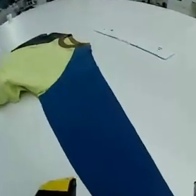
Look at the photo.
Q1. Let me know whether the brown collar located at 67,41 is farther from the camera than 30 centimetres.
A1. yes

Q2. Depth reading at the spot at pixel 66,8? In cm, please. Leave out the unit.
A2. 89.2

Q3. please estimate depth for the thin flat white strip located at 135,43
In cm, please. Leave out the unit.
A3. 40.6

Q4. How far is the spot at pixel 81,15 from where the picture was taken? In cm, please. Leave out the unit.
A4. 68.3

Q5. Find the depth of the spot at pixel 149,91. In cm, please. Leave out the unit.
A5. 26.5

